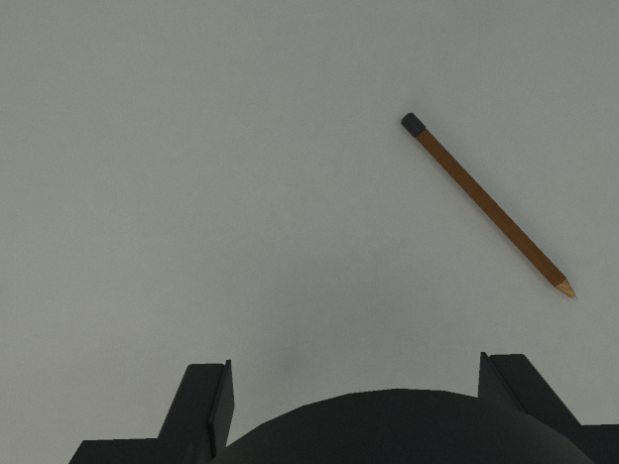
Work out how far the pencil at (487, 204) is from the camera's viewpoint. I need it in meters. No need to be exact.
0.23 m
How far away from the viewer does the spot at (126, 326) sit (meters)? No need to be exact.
0.20 m
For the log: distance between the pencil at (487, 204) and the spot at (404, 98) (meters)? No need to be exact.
0.07 m
